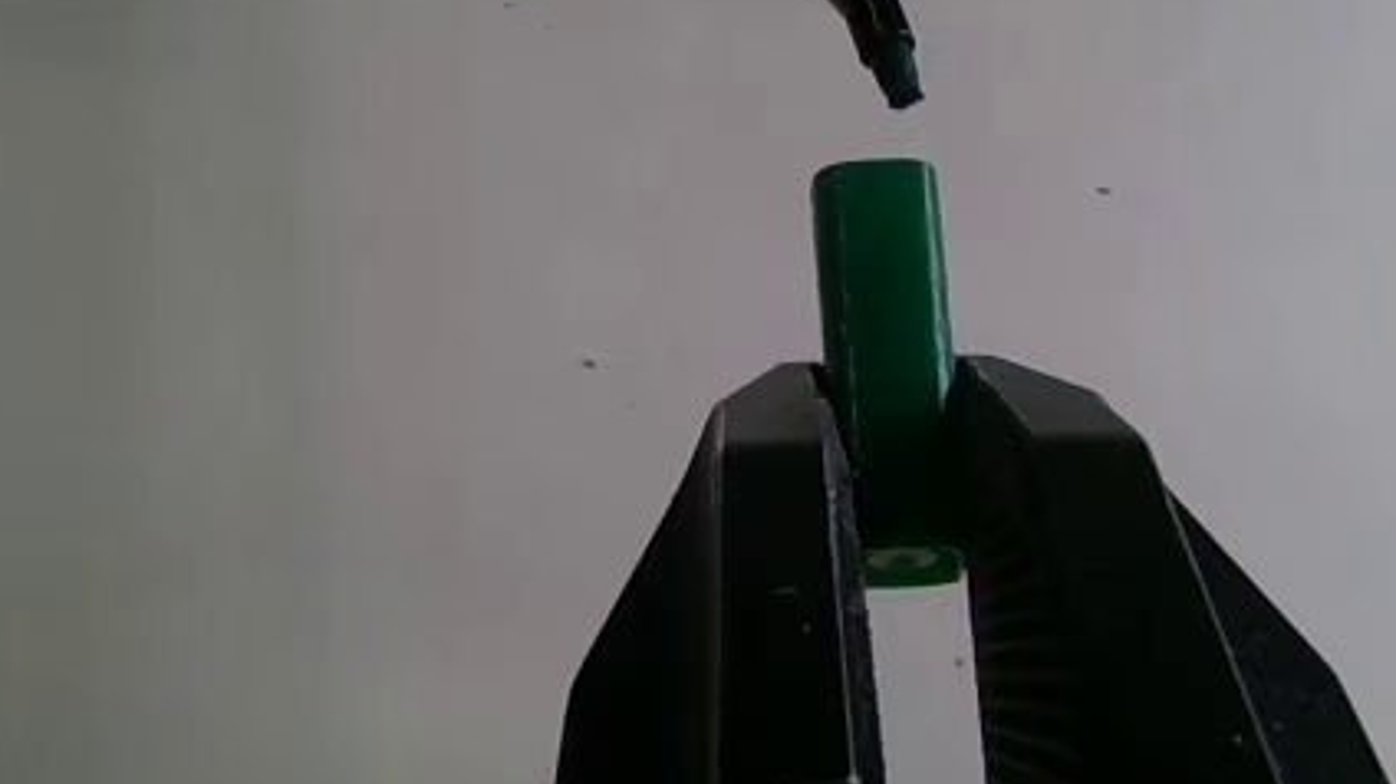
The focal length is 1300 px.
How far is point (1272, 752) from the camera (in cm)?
6.2
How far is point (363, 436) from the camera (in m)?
0.170
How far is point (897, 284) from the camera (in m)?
0.099
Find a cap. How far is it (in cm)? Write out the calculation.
Location: (880, 331)
Edge pixels: (872, 163), (908, 583)
Span in pixels = √((908 − 872)² + (583 − 163)²) = 422 px
Real span ≈ 3.3 cm
Depth = focal length × real span / span in pixels = 1300 × 3.3 / 422 = 10.2 cm
